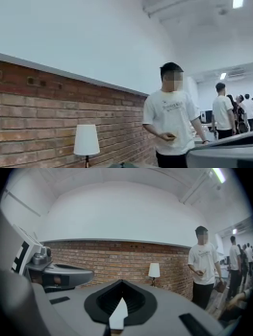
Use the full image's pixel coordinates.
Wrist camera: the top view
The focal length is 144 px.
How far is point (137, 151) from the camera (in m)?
1.581
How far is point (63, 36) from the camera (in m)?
0.755
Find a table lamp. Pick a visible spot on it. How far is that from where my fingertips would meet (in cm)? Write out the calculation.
Where the fingertips would meet: at (131, 163), depth ≈ 11.0 cm
Table lamp: at (87, 140), depth ≈ 79.6 cm
Forward = object depth - fingertip depth = 79.6 - 11.0 = 68.6 cm
Right of the fingertips ≈ -20.8 cm
Down from the fingertips ≈ 19.7 cm
Distance = √(forward² + right² + down²) = √(68.6² + (-20.8)² + 19.7²) = 74.3 cm
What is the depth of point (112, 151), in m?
1.214
